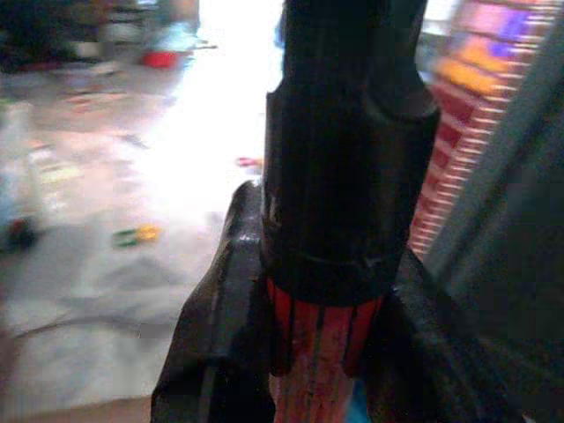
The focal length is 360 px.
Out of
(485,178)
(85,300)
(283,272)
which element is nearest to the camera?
(283,272)

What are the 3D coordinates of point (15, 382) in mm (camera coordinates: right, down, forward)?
(-606, 402, 811)

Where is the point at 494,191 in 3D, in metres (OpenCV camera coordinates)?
(0.443, -0.029, 0.747)

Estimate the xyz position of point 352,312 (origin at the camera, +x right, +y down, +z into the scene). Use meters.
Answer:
(0.012, 0.018, 0.061)

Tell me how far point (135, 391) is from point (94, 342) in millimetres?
173

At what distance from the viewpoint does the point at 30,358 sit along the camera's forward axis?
2.780 ft

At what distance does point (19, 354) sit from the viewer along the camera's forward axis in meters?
0.850

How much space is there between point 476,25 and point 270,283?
0.773m

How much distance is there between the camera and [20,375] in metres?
0.820

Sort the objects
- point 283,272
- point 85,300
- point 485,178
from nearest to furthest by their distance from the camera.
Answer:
point 283,272
point 485,178
point 85,300

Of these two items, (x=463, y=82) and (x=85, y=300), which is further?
(x=85, y=300)

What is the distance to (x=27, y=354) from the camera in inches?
33.57

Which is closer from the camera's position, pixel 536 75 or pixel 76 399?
pixel 536 75

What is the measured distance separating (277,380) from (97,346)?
99.4 cm

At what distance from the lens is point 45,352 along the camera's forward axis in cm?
86.2

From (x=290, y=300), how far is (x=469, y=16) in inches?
31.16

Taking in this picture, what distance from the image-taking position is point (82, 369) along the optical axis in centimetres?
84.9

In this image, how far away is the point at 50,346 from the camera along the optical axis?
87.5 centimetres

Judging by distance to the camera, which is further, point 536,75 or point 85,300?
point 85,300

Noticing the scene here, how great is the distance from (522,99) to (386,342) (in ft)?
2.353

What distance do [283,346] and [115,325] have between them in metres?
1.030

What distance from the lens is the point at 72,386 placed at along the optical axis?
821 millimetres

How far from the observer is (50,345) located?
87.6 centimetres
